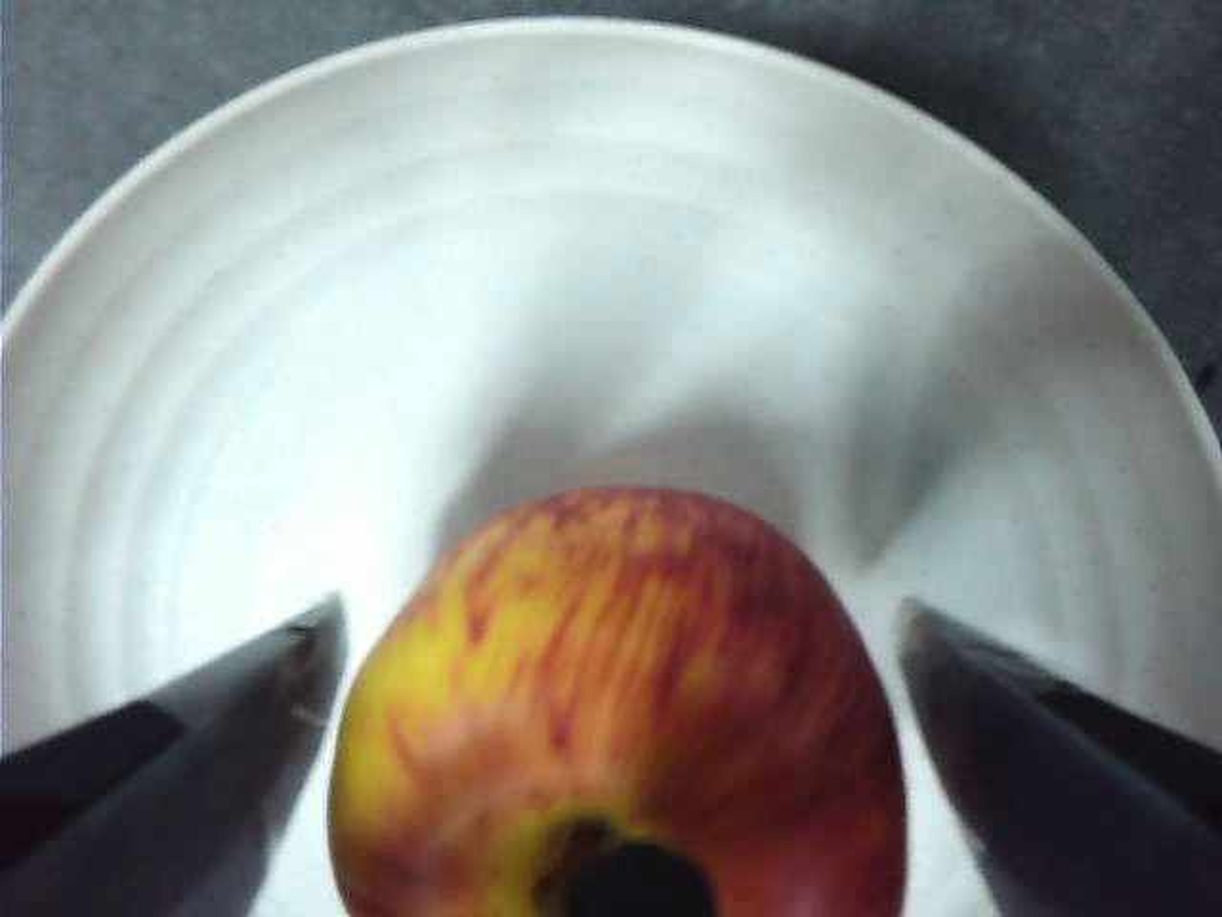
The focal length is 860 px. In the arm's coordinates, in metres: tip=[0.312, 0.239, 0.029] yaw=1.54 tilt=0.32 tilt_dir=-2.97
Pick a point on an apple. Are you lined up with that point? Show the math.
Apple: pixel (621, 705)
Going straight down, the gripper lands at: (625, 622)
Offset right in the picture ≈ 0.003 m
Offset up in the picture ≈ 0.004 m
Picture right, in the arm's axes = (cos(yaw), sin(yaw)) = (cos(1.54), sin(1.54)) = (0.031, 1.000)
Picture up, in the arm's axes = (-sin(yaw), cos(yaw)) = (-1.000, 0.031)
Move = offset right · picture right + offset up · picture up = 0.003 · (0.031, 1.000) + 0.004 · (-1.000, 0.031) = (-0.004, 0.003) m
New position = tip + move = (0.312, 0.239) + (-0.004, 0.003) = (0.308, 0.242) m
Length of the move = √((-0.004)² + 0.003²) = 0.005 m
Lined up (within 0.02 m)? 0.005 < 0.02, so yes
